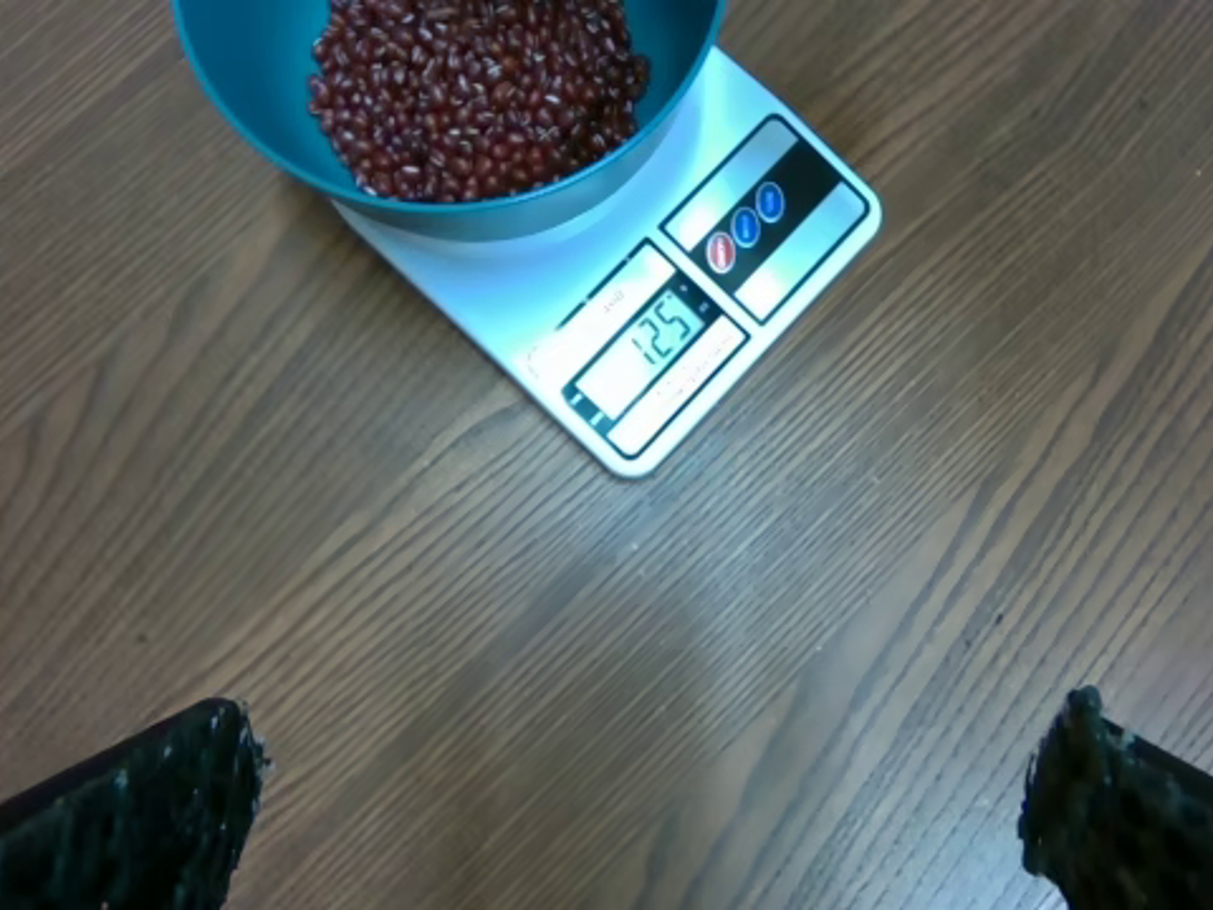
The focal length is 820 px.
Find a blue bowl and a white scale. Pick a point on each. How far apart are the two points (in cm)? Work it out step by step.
Blue bowl: at (264, 89), depth ~ 26.8 cm
White scale: at (630, 304), depth ~ 31.3 cm
Difference in the image plane ~ 13.5 cm
Depth difference = 31.3 - 26.8 = 4.5 cm
Straight-line distance = sqrt(difference in the image plane**2 + depth difference**2) = sqrt(13.5**2 + 4.5**2) = 14.2 cm
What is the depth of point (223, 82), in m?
0.241
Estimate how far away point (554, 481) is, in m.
0.321
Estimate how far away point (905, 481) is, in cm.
32.5
